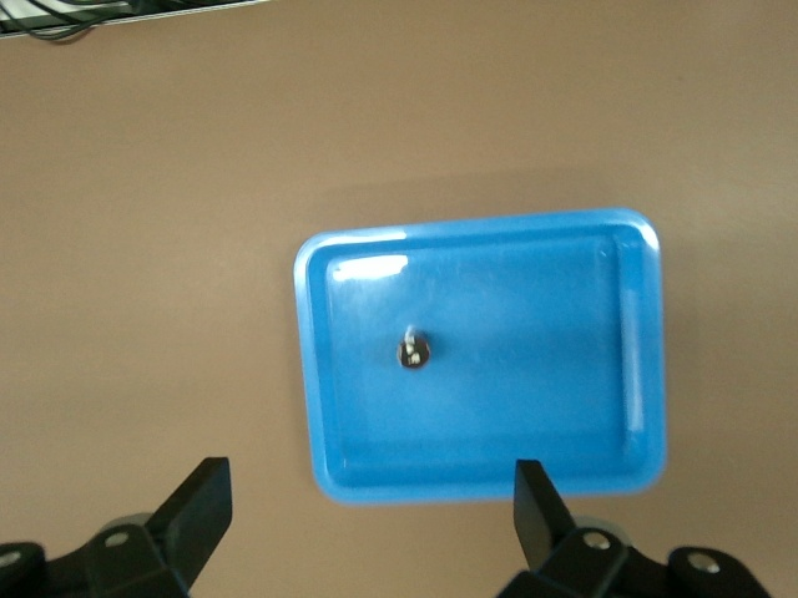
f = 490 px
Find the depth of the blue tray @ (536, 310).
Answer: 46.7 cm
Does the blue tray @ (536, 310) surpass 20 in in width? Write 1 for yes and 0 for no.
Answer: 0
